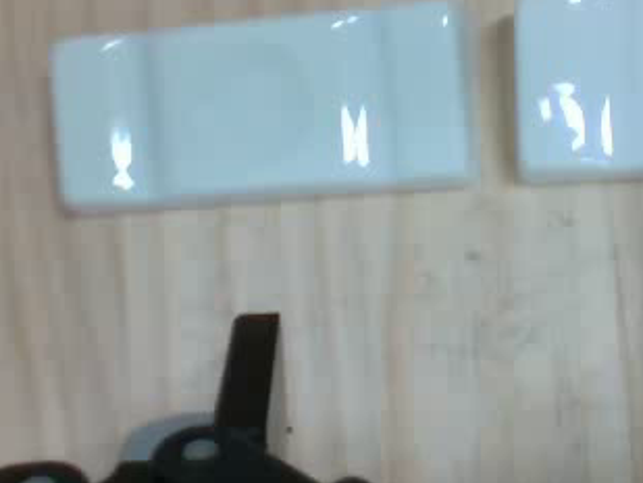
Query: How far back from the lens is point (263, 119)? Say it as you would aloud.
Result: Thirty centimetres
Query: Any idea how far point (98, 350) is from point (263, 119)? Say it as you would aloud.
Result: Seven centimetres
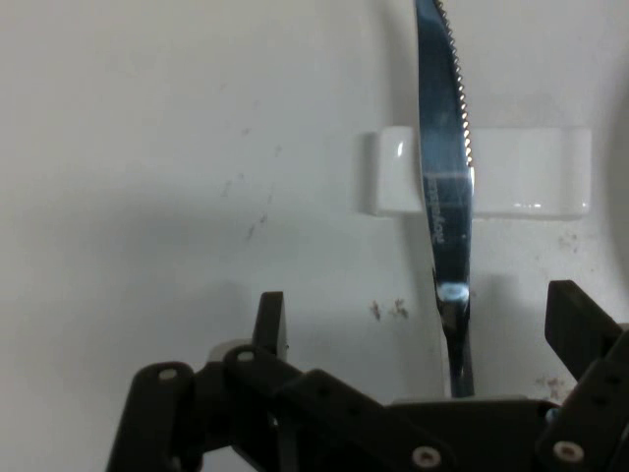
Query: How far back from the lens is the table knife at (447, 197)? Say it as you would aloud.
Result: Twenty-one centimetres
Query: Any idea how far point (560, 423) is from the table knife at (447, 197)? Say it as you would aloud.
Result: Twelve centimetres
